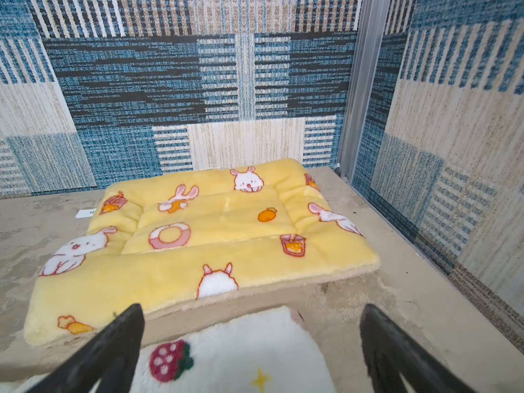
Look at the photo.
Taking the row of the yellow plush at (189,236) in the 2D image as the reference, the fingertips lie below it.
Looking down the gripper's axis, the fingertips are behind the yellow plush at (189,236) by 6.4 inches.
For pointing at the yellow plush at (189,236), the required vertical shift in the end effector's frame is down.
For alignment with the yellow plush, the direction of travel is left.
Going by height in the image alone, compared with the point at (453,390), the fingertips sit higher.
